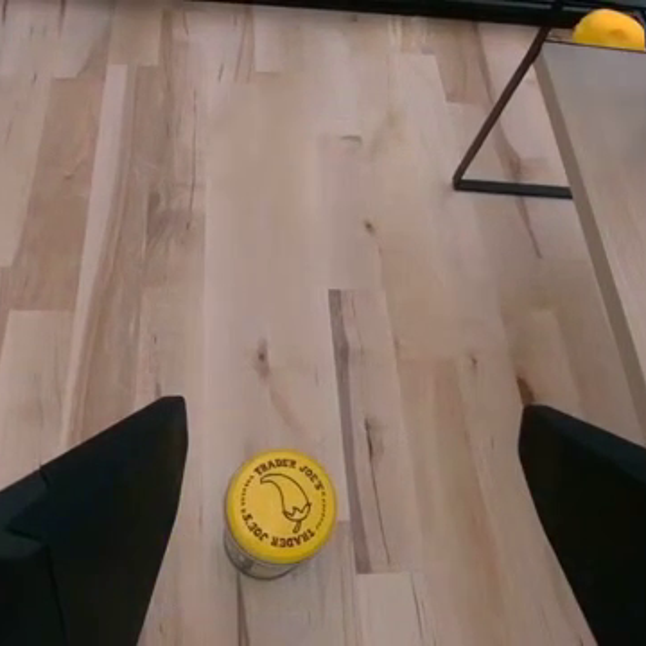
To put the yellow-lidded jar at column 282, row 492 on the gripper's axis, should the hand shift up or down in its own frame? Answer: The gripper should go down.
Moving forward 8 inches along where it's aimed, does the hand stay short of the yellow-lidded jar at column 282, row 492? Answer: No.
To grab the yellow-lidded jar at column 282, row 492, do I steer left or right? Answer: Hmm, left.
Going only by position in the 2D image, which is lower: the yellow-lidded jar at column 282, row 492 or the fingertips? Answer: The yellow-lidded jar at column 282, row 492 is lower in the 2D image.
